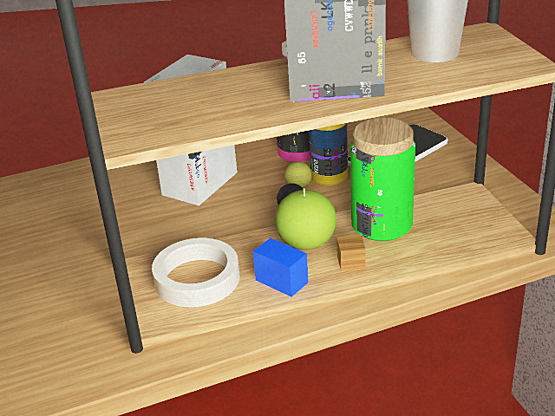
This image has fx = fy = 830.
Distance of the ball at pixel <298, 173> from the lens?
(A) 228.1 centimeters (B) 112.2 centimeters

(B) 112.2 centimeters

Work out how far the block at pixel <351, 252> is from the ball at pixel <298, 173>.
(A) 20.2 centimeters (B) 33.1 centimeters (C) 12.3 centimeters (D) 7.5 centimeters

(A) 20.2 centimeters

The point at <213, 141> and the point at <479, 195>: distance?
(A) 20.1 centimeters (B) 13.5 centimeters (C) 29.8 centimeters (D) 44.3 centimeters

(D) 44.3 centimeters

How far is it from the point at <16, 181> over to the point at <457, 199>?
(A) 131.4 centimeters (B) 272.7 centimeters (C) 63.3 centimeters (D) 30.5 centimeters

(C) 63.3 centimeters

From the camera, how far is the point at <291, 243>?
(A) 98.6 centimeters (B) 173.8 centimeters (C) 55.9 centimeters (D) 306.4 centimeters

(A) 98.6 centimeters

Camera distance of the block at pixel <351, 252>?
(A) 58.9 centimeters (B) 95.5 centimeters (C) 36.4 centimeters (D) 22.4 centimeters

(B) 95.5 centimeters

